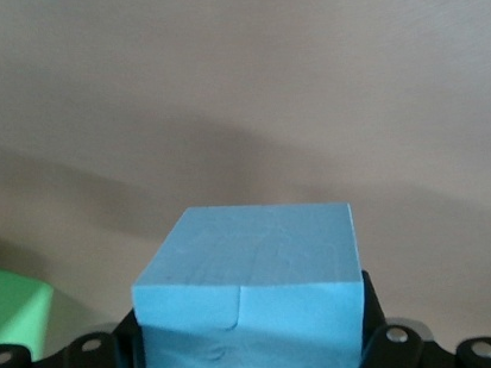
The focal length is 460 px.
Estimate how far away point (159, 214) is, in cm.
25.4
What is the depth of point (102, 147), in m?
0.24
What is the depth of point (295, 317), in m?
0.12
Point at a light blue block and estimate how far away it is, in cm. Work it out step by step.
Position in the image: (249, 297)
Endpoints: (134, 305), (363, 305)
Size in the image = 363 − 134 = 229 px
Real size ≈ 5.9 cm
Depth = focal length × real size ÷ size in the image = 460 × 5.9 ÷ 229 = 11.9 cm
